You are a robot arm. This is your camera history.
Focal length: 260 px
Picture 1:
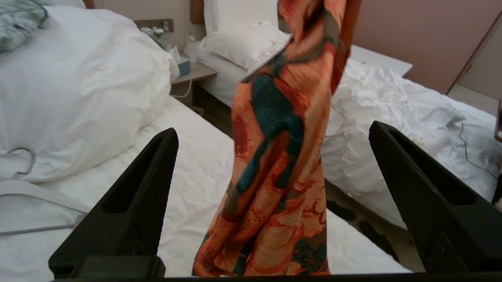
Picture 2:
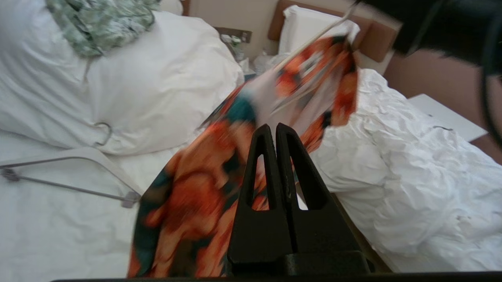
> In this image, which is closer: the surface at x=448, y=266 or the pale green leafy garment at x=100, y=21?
The pale green leafy garment at x=100, y=21.
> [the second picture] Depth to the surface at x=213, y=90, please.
3.6 ft.
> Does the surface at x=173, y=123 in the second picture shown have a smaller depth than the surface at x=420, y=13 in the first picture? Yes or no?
Yes.
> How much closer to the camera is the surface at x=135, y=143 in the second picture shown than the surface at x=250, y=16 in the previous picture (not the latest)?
4.0 ft.
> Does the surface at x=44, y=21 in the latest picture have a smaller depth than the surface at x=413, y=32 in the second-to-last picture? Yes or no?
Yes.
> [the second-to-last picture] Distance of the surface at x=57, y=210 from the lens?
2.2 ft.
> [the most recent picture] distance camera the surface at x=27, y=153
2.7 ft.
